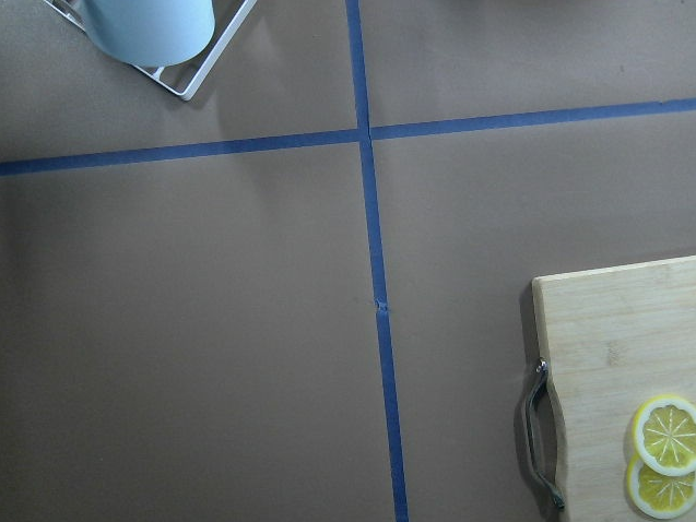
Relative to the camera, point <303, 222> sits at a depth of 390 millimetres.
Relative to the camera, point <628, 360> sits at a depth of 379 millimetres.
Relative to the camera, point <638, 210> sits at a depth of 395 millimetres.
